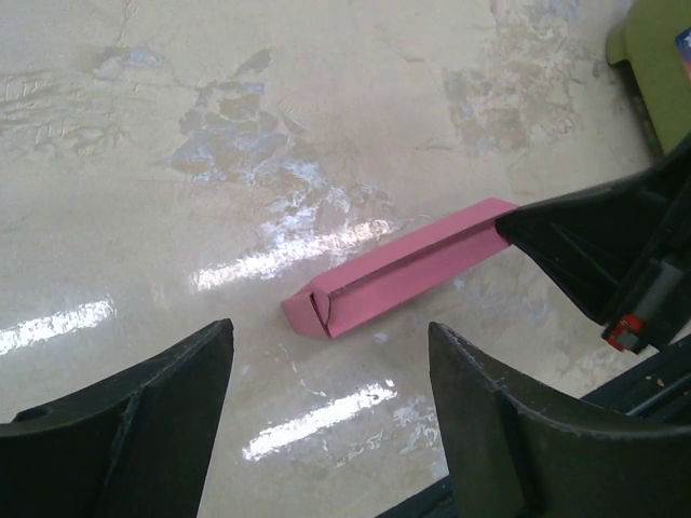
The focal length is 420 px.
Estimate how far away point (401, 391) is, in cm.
29.8
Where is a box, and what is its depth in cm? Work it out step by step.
Position in the image: (405, 270)
Opposite edges: (391, 242), (418, 295)
Apparent span = √((418 - 391)² + (295 - 242)²) = 59 px
Physical span ≈ 3.2 cm
Depth = focal length · physical span / apparent span = 420 · 3.2 / 59 = 22.8 cm
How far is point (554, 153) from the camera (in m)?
0.38
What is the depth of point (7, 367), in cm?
23.1
